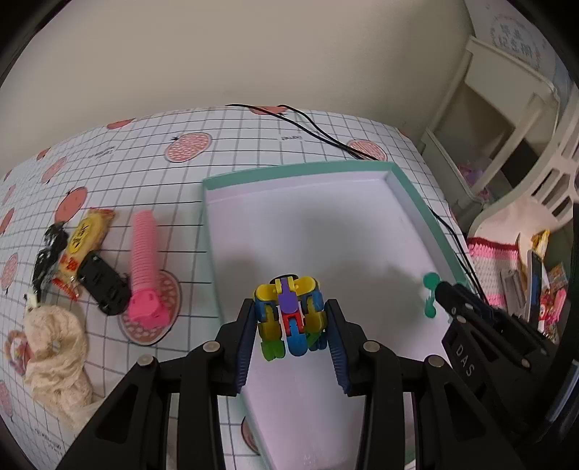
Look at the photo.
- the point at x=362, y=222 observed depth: 22.5 cm
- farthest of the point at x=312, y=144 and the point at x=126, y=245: the point at x=312, y=144
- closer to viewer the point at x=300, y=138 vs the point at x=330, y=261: the point at x=330, y=261
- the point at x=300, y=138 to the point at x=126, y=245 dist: 26.0 cm
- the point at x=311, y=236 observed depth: 20.8 cm
